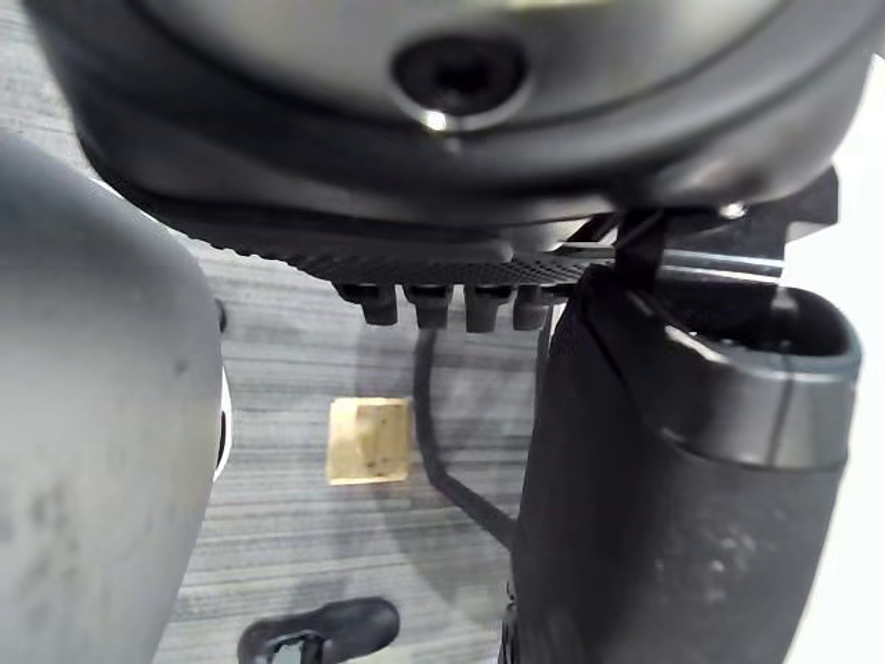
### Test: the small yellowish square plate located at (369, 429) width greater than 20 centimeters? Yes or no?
no

